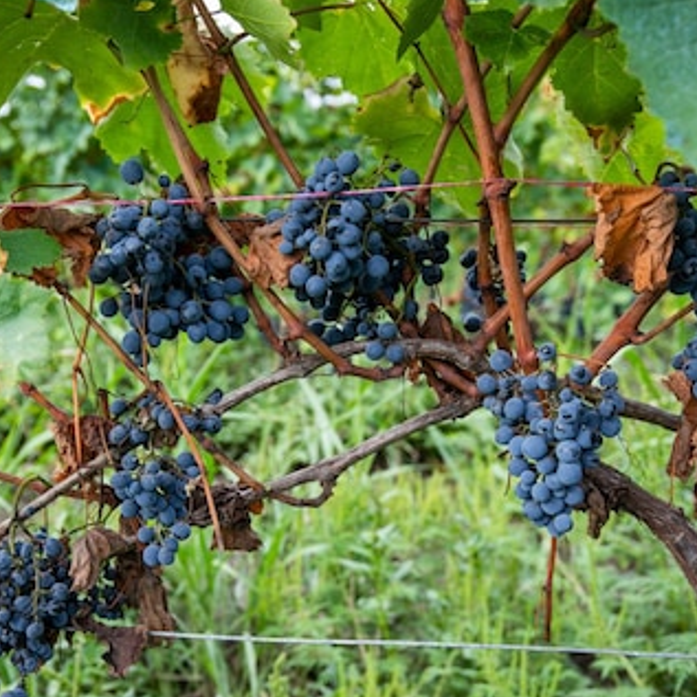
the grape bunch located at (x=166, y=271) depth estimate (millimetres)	994
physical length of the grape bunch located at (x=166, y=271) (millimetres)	116
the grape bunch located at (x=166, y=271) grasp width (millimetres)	80
